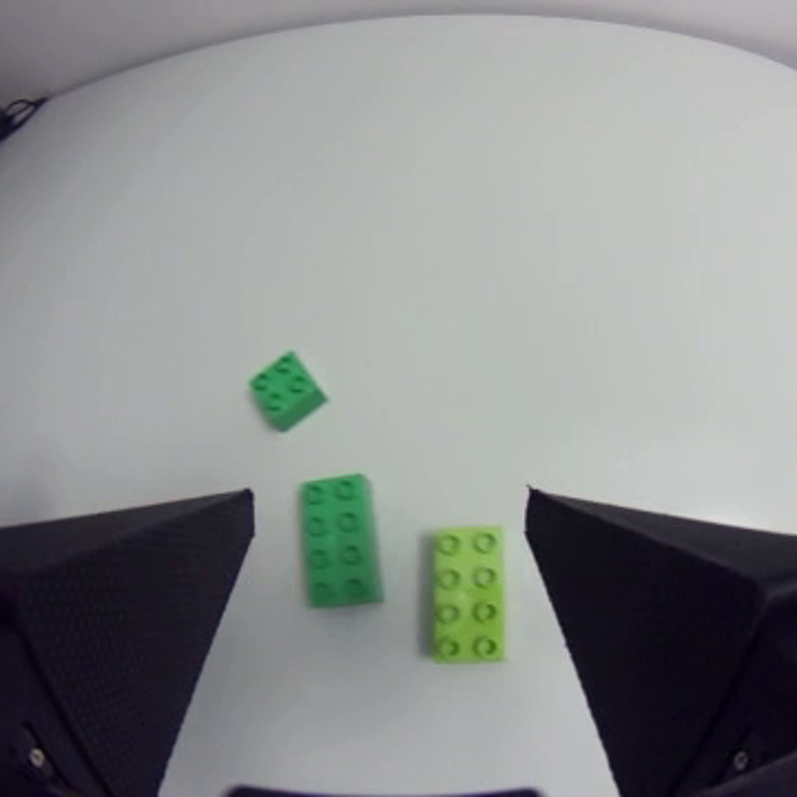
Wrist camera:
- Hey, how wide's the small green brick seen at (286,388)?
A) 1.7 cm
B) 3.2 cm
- B
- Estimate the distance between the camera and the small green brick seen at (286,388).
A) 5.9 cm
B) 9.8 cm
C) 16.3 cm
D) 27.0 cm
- D
